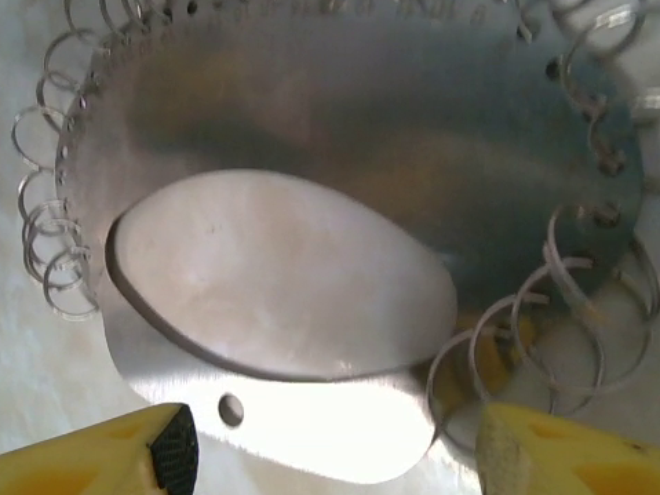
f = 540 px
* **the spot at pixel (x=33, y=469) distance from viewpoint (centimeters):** 7.1
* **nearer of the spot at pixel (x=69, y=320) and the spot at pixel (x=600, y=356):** spot at pixel (x=600, y=356)
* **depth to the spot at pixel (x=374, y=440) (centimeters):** 12.0
